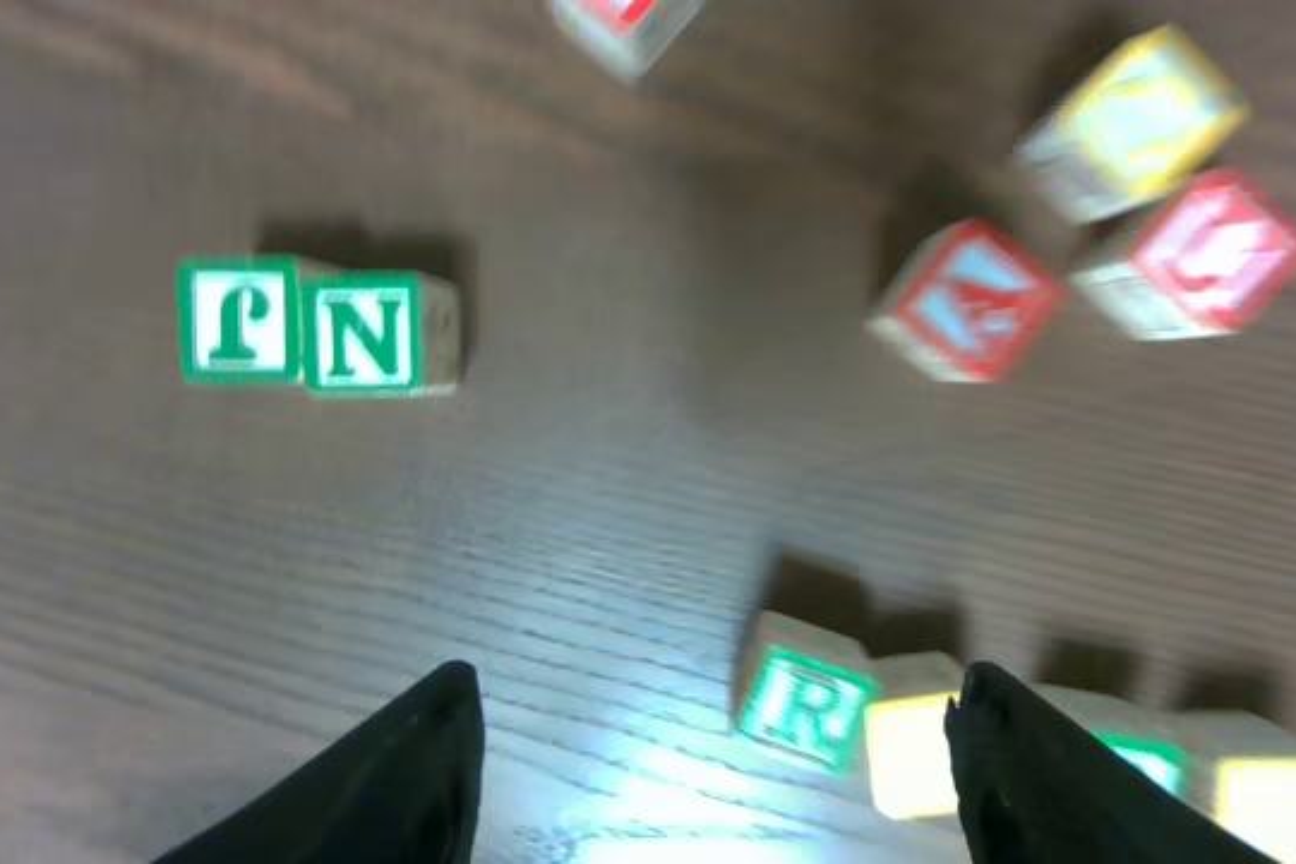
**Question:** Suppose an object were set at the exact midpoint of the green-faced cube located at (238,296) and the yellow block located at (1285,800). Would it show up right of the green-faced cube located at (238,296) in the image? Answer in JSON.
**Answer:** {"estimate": "yes"}

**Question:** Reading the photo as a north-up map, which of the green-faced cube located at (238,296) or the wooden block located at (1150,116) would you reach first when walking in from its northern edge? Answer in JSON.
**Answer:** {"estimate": "the wooden block"}

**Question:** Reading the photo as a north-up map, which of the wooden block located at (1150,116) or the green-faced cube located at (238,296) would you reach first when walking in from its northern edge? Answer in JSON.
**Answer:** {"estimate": "the wooden block"}

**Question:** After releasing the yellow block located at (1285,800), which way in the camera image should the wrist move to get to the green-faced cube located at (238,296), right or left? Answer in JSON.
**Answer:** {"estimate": "left"}

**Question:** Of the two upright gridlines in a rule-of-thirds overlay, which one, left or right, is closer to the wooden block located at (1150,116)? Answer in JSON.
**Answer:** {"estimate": "right"}

